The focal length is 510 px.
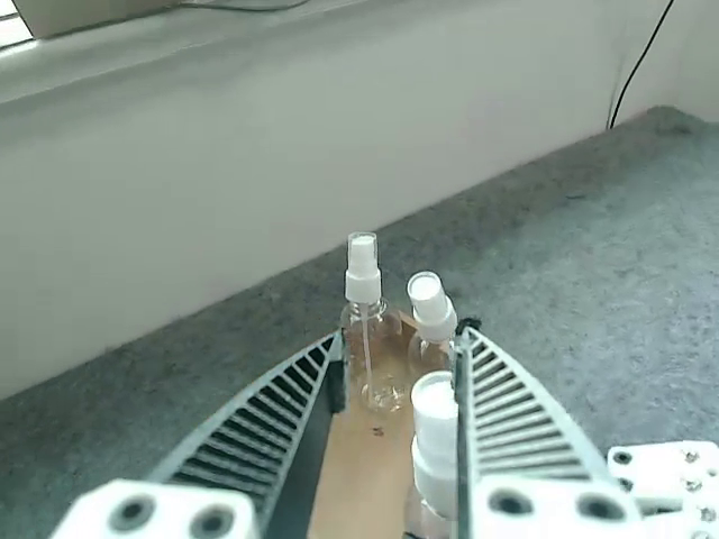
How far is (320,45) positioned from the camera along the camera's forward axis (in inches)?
17.56

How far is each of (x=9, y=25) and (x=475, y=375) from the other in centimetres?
40.4

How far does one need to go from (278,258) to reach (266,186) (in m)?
0.08

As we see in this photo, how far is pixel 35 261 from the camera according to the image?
41.7cm

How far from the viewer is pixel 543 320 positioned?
419 mm

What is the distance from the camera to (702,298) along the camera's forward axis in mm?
410

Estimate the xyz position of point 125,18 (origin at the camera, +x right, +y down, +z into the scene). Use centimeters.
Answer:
(-16.2, -17.4, 35.2)

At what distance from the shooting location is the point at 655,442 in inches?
12.67

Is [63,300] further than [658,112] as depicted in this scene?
No

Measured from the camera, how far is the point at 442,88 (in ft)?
1.73

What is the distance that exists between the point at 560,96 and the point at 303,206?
34.7 cm

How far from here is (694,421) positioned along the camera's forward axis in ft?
1.08

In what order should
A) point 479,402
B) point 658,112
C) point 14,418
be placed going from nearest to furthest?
1. point 479,402
2. point 14,418
3. point 658,112

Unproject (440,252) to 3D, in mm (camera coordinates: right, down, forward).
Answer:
(83, -18, 517)

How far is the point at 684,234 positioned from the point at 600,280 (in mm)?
107

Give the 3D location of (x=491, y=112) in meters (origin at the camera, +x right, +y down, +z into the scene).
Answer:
(0.150, -0.178, 0.577)

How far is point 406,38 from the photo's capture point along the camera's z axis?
48.2 centimetres

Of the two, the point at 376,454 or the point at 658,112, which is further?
the point at 658,112

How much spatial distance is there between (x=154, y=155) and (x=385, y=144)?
0.23 meters

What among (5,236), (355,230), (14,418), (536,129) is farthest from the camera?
(536,129)

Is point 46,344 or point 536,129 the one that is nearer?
point 46,344

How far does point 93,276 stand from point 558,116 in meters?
0.55

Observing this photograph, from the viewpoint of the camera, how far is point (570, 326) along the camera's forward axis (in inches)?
16.14
